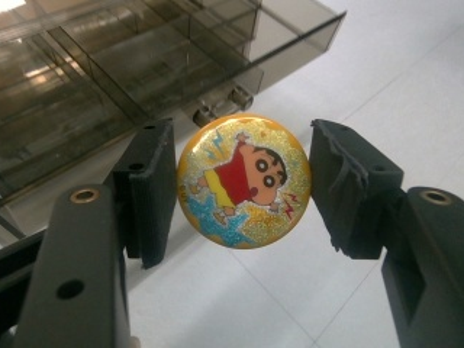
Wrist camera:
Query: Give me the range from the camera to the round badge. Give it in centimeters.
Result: 9.2 cm
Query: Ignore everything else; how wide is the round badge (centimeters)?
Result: 3.9 cm
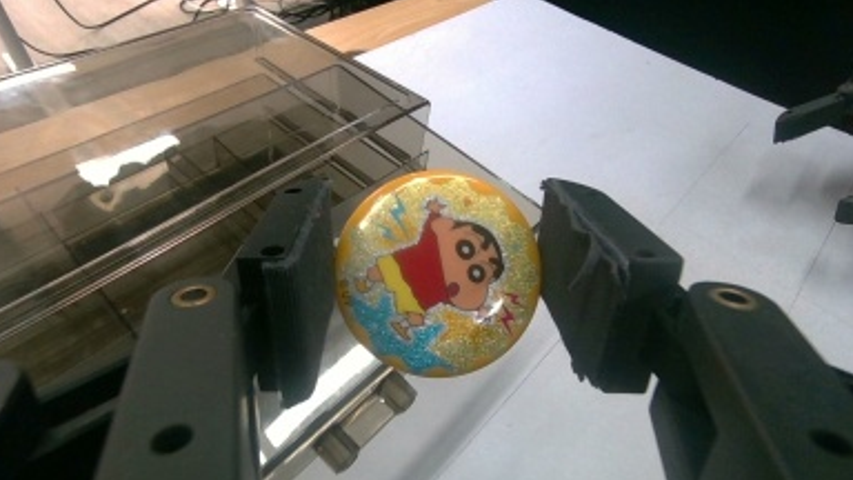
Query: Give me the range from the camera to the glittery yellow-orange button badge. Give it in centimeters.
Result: 9.2 cm
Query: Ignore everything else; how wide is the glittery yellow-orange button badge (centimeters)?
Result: 3.9 cm
